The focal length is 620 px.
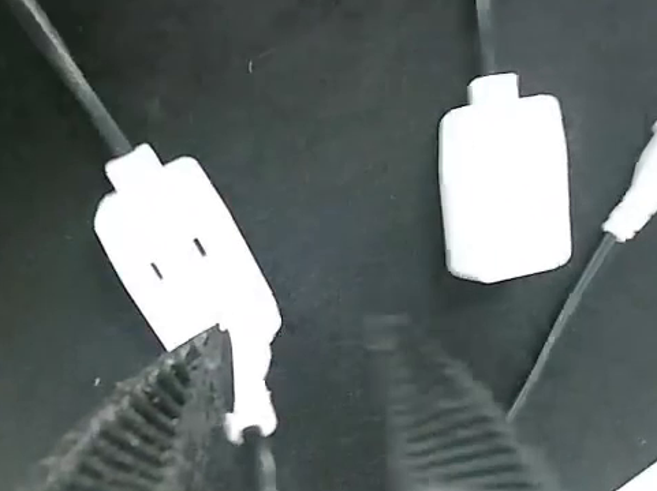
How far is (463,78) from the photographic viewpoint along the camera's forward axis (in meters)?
0.19

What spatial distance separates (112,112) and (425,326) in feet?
0.37

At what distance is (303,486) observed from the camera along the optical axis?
0.640ft

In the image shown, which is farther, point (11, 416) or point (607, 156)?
point (607, 156)

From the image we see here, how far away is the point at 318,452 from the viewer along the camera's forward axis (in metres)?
0.20

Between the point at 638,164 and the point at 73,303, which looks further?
the point at 638,164

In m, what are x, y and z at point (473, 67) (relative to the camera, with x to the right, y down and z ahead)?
(0.042, -0.052, 0.187)

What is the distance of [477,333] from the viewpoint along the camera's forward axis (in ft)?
0.68

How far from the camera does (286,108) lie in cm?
17.0

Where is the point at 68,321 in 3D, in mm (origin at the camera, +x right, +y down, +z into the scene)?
(-69, 20, 162)

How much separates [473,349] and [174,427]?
0.424 feet

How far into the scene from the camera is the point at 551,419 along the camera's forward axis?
223 mm

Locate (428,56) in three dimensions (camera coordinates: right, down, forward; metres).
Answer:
(0.028, -0.054, 0.181)

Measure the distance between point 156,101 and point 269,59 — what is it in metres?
0.03

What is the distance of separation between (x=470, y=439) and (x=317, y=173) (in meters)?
0.10

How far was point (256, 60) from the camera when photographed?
165mm

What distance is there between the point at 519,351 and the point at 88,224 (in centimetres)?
14.4

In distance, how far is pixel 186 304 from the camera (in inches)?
6.40

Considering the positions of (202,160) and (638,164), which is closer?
(202,160)

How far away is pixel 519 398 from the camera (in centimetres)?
21.5

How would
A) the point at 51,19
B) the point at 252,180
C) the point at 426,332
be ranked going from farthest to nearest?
the point at 426,332 → the point at 252,180 → the point at 51,19

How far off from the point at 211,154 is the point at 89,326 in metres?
0.06

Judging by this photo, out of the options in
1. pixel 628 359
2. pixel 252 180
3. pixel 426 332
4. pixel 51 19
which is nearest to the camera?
pixel 51 19
